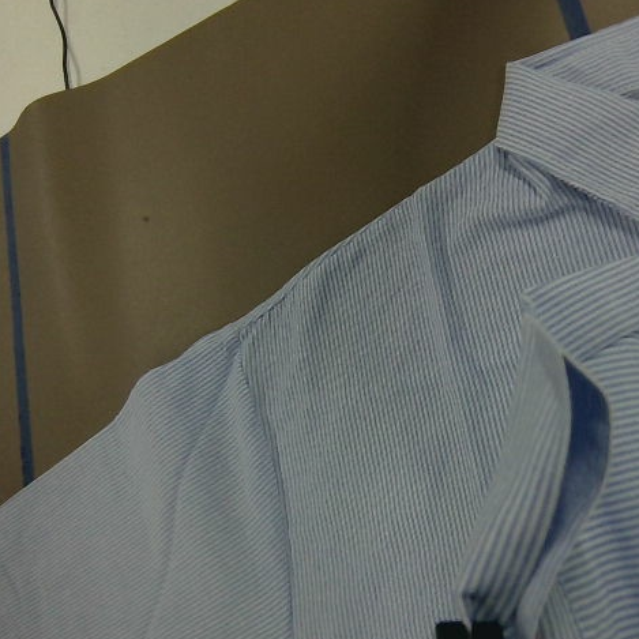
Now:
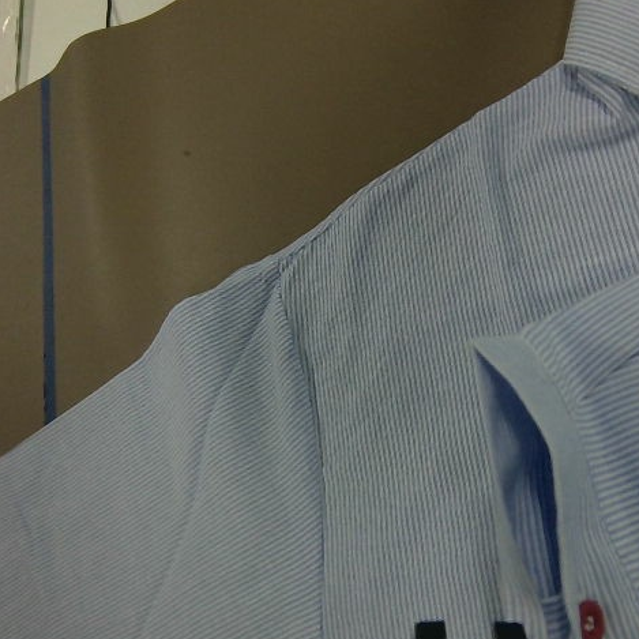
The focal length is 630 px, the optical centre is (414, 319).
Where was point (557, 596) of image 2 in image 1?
out of view
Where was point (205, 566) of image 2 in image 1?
[183, 622]
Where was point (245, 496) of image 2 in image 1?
[218, 557]
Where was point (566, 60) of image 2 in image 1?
[498, 143]
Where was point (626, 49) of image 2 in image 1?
[552, 134]
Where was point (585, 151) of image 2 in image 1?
[518, 229]
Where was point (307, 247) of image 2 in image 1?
[265, 316]
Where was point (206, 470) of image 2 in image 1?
[180, 532]
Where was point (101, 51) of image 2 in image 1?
[56, 115]
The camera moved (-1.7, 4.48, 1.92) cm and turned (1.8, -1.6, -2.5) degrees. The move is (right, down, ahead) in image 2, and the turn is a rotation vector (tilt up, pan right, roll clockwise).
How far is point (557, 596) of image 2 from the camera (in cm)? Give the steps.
In image 1: out of view, so can't triangulate
Depth by eye ≈ 24.1 cm
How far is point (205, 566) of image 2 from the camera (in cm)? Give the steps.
In image 1: (183, 622)
Lens distortion: small
Without the rotation = (183, 622) rotated by (-1.8, 1.6, 2.5) degrees = (186, 633)
Disparity in y = 633 − 566 = 67 px
Pixels from centre = 633 − 319 = 314 px
Depth = (focal length × move down − pixels from centre × move ahead) ÷ disparity = (630 × 4.48 − 314 × 1.92) ÷ 67 = (2822.4 − 602.88) ÷ 67 = 2219.52 ÷ 67 = 33.1 cm
